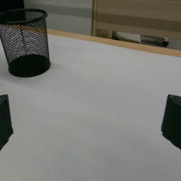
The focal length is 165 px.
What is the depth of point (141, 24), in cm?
129.0
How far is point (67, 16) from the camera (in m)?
1.510
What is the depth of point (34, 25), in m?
0.251
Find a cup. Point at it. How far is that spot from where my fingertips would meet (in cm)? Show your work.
Where the fingertips would meet: pixel (84, 99), depth ≈ 11.2 cm
Cup: pixel (22, 41), depth ≈ 25.8 cm
Ahead = object depth − fingertip depth = 25.8 − 11.2 = 14.6 cm
Right of the fingertips ≈ -8.6 cm
Down from the fingertips ≈ -8.3 cm
Total distance = √(ahead² + right² + down²) = √(14.6² + (-8.6)² + (-8.3)²) = 18.9 cm
